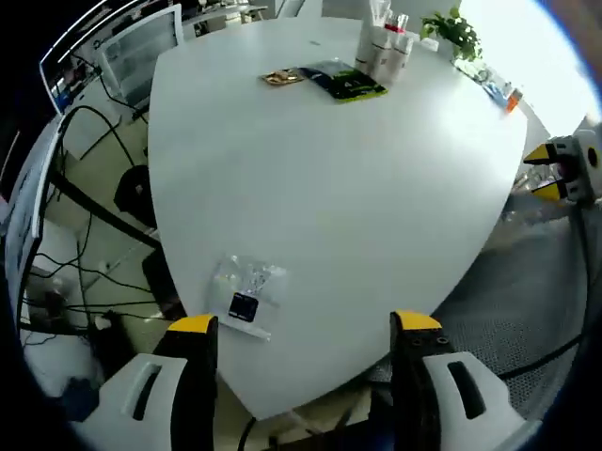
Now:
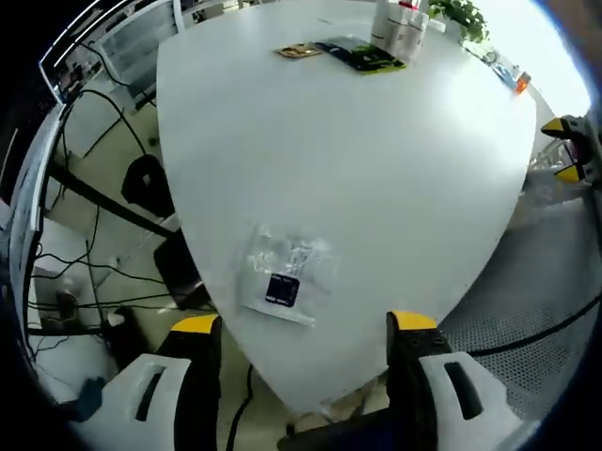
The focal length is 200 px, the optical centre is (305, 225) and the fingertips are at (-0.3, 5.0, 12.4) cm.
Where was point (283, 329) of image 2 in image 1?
[245, 341]
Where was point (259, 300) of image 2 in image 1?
[223, 314]
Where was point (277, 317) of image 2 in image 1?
[238, 330]
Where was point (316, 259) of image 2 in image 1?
[273, 282]
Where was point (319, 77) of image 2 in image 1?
[299, 105]
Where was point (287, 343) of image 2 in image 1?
[247, 354]
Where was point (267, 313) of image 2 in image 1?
[230, 326]
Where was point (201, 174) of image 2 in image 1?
[183, 197]
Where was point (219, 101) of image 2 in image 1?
[204, 127]
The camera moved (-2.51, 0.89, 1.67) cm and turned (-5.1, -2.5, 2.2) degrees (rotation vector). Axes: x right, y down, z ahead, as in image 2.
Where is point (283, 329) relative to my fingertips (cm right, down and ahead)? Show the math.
In image 1: (245, 341)
Lens distortion: too large to triangulate
Depth by eye ≈ 13.6 cm
Right of the camera ≈ -1.6 cm
Down from the camera ≈ 7.9 cm
From the fingertips = (right, down, depth) - fingertips = (-1.6, 7.9, 13.6) - (-0.3, 5.0, 12.4) = (-1.3, 2.9, 1.2) cm
Would the fingertips close on that exact spot? no
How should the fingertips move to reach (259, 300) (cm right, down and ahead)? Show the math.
In image 1: (223, 314)
Lens distortion: too large to triangulate
Depth by eye ≈ 14.2 cm
Right of the camera ≈ -3.5 cm
Down from the camera ≈ 5.7 cm
From the fingertips = (right, down, depth) - fingertips = (-3.5, 5.7, 14.2) - (-0.3, 5.0, 12.4) = (-3.2, 0.7, 1.8) cm
Would the fingertips close on that exact spot? no
